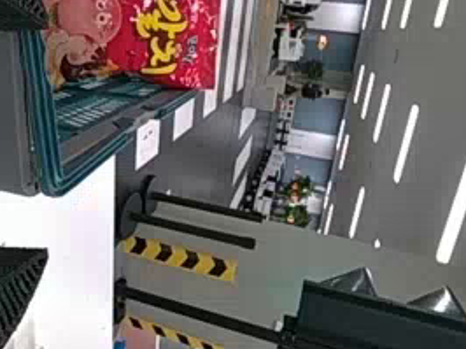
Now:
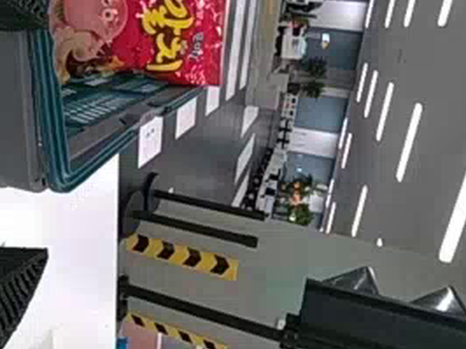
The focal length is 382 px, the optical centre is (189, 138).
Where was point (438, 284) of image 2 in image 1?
[435, 285]
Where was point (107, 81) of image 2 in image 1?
[102, 85]
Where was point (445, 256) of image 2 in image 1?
[443, 257]
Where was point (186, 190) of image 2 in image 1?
[184, 192]
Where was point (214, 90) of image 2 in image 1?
[211, 92]
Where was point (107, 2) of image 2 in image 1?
[101, 6]
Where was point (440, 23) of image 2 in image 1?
[436, 25]
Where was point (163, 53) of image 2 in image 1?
[158, 56]
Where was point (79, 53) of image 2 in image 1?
[73, 57]
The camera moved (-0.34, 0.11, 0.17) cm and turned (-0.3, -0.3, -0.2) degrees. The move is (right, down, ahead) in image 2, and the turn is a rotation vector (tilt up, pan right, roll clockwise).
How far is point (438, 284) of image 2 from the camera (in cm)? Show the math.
Same point in image 1: (435, 285)
Lens distortion: small
Corrected for the turn = (435, 285) rotated by (0.3, 0.3, 0.2) degrees = (437, 284)
Disparity in x = 437 - 438 = -1 px, too small to triangulate
Estimated depth ≈ 247.2 cm
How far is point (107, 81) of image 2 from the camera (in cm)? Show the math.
Same point in image 1: (102, 85)
Lens distortion: small
Corrected for the turn = (102, 85) rotated by (0.3, 0.3, 0.2) degrees = (104, 83)
Disparity in x = 104 - 107 = -3 px, too small to triangulate
Estimated depth ≈ 44.4 cm
